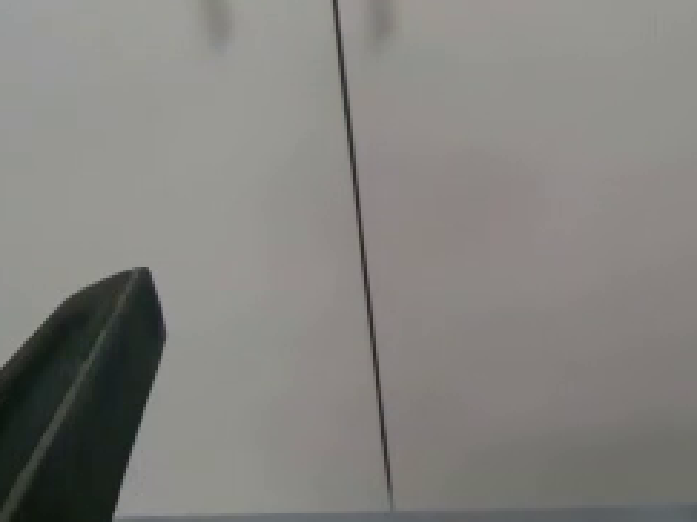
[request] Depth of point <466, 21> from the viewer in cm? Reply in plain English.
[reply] Roughly 51.2 cm from the viewpoint.
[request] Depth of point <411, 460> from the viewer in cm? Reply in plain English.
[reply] Roughly 77.5 cm from the viewpoint.
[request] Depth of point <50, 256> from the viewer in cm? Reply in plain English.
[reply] Roughly 64.2 cm from the viewpoint.
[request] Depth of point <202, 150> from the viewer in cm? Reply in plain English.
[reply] Roughly 57.9 cm from the viewpoint.
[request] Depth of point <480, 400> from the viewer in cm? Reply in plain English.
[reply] Roughly 71.9 cm from the viewpoint.
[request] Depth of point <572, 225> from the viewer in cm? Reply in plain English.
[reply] Roughly 60.0 cm from the viewpoint.
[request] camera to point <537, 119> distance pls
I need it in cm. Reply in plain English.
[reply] Looks like 55.0 cm.
